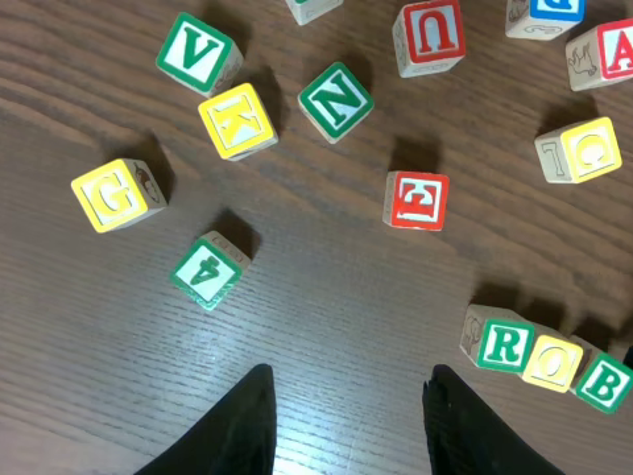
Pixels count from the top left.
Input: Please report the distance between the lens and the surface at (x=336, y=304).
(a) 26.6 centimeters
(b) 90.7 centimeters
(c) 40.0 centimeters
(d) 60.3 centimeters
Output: a
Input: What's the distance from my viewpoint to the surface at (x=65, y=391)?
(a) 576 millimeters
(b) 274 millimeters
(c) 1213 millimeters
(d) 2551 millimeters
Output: b
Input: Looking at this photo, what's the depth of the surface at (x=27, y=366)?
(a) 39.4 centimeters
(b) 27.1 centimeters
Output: b
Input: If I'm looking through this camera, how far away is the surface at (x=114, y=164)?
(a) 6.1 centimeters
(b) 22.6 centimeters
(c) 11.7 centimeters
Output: b
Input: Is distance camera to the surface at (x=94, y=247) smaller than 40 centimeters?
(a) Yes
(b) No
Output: a
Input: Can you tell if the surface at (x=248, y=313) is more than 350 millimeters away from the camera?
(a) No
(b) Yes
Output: a
